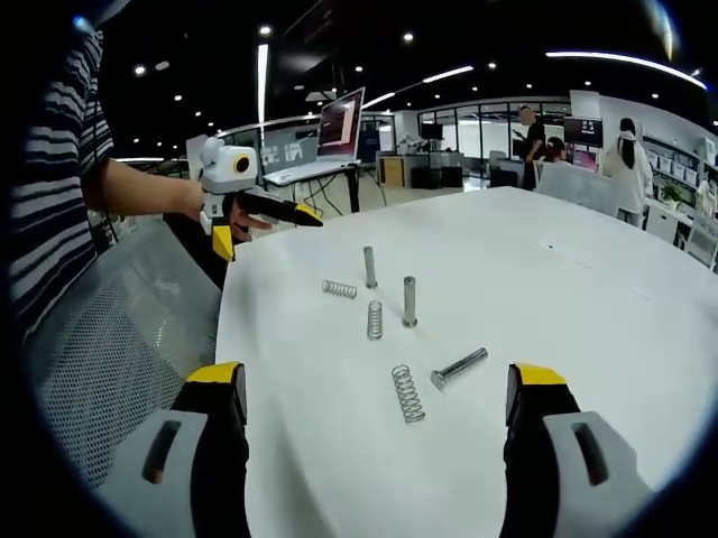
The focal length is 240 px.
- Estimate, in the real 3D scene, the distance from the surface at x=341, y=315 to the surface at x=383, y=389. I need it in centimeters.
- Around 12.0 cm.
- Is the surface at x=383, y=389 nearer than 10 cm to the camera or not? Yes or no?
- No.
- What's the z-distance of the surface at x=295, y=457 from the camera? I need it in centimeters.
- Around 12.6 cm.
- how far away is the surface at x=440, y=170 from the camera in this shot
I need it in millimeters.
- Around 4539 mm.
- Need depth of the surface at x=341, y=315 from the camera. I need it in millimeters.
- Around 284 mm.
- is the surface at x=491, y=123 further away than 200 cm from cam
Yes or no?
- Yes.
